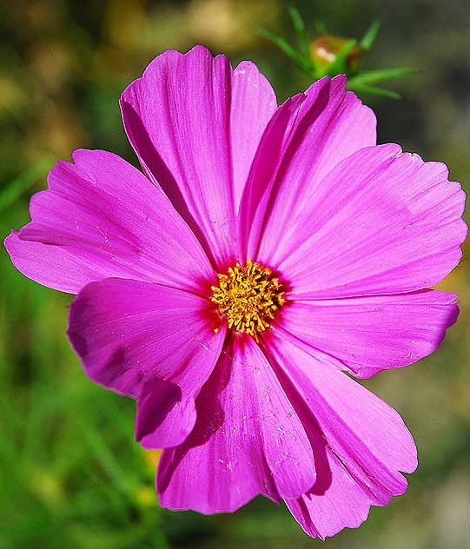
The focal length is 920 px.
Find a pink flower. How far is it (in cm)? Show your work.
Pixel: (252, 275)
Opposite edges: (158, 56), (353, 525)
Apparent size = sqrt((353 - 158)^2 + (525 - 56)^2) = 508 px
Real size: about 7.9 cm
Depth = focal length * real size / apparent size = 920 * 7.9 / 508 = 14.3 cm
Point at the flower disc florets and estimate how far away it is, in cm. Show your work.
Pixel: (248, 297)
Opposite edges: (239, 263), (257, 340)
Apparent size = sqrt((257 - 239)^2 + (340 - 263)^2) = 79 px
Real size: about 1.3 cm
Depth = focal length * real size / apparent size = 920 * 1.3 / 79 = 15.1 cm
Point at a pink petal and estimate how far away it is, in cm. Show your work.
Pixel: (199, 136)
Opposite edges: (187, 53), (220, 265)
Apparent size = sqrt((220 - 187)^2 + (265 - 53)^2) = 215 px
Real size: about 3.3 cm
Depth = focal length * real size / apparent size = 920 * 3.3 / 215 = 14.1 cm
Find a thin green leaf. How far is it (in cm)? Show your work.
Pixel: (382, 75)
Opposite edges: (349, 81), (418, 70)
Apparent size = sqrt((418 - 349)^2 + (81 - 70)^2) = 70 px
Real size: about 1.2 cm
Depth = focal length * real size / apparent size = 920 * 1.2 / 70 = 15.8 cm
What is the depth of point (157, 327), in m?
0.138
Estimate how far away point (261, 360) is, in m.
0.147
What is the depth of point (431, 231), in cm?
14.4
